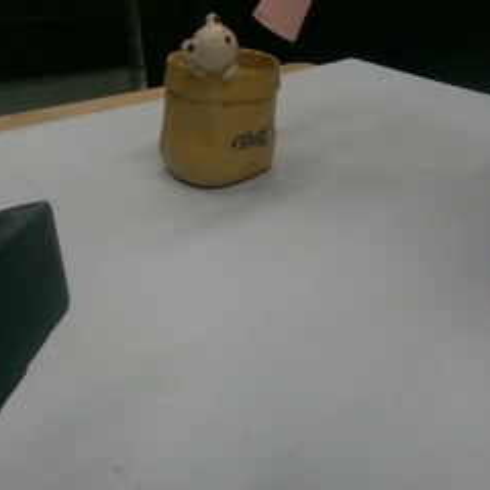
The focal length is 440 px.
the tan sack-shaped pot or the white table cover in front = the white table cover
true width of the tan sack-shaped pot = 71 mm
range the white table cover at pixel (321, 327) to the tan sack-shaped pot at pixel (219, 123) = 147 mm
